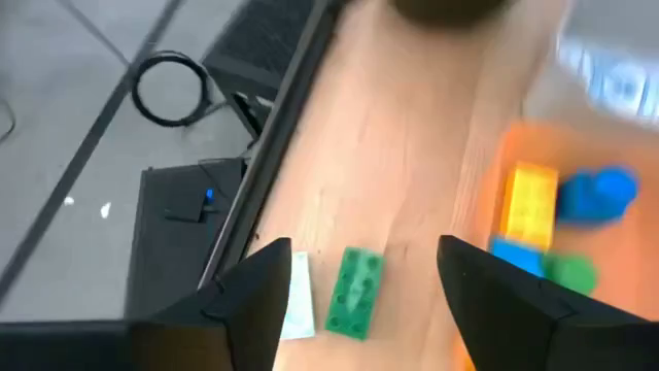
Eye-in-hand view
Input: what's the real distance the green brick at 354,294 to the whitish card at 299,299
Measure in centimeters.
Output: Approximately 4.5 cm.
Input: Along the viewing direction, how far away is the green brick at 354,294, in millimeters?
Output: Approximately 245 mm.
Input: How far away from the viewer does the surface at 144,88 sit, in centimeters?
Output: Approximately 146.3 cm.
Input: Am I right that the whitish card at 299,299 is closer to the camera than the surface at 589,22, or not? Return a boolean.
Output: True
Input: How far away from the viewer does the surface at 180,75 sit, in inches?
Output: Approximately 57.7 in.
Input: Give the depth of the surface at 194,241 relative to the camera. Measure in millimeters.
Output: Approximately 661 mm.
